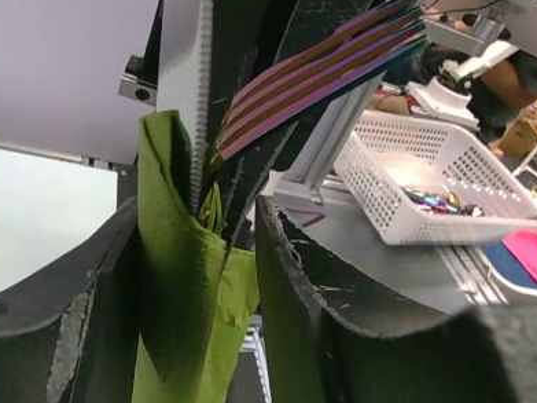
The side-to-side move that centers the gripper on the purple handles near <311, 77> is 0.9 inches right.
